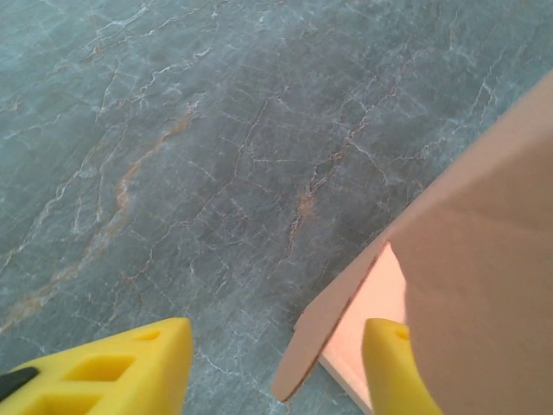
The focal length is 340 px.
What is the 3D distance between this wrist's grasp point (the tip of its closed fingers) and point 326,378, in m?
0.110

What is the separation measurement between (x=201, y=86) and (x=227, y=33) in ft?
0.190

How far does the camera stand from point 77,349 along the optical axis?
7.2cm

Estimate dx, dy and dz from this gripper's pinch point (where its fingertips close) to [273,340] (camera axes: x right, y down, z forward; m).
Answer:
(-0.001, 0.038, 0.094)

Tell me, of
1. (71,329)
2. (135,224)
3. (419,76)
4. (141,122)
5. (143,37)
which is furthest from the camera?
(419,76)

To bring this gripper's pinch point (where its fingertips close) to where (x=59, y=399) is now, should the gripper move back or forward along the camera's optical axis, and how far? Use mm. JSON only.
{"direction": "back", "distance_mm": 35}

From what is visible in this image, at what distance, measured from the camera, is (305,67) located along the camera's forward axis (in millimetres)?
265

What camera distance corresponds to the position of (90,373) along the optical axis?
0.232 ft

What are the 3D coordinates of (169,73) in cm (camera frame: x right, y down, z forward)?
(-7.5, -9.8, 24.6)

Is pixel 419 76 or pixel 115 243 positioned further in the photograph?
pixel 419 76

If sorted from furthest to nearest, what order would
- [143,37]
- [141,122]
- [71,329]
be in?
[143,37], [141,122], [71,329]

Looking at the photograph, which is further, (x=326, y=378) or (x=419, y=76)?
(x=419, y=76)

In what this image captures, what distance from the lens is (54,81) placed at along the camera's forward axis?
0.758 ft

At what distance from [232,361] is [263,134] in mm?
145

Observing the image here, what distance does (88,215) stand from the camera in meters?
0.200

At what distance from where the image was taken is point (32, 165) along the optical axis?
206 millimetres

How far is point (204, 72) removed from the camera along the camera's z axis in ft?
0.823

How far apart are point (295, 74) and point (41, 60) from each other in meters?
0.182

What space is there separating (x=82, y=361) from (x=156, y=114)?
19.3 centimetres

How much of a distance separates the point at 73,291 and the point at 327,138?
185 millimetres

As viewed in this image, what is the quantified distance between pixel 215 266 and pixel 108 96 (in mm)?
141

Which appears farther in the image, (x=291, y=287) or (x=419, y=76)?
(x=419, y=76)

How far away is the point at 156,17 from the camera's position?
0.265m

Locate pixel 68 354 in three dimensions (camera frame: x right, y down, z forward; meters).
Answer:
(-0.042, 0.030, 0.070)

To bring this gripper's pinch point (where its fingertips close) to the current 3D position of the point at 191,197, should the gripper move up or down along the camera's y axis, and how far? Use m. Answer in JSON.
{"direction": "up", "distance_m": 0.041}

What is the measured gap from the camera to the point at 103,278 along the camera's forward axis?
187 millimetres

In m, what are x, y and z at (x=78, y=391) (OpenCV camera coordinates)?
(-0.034, 0.032, 0.058)
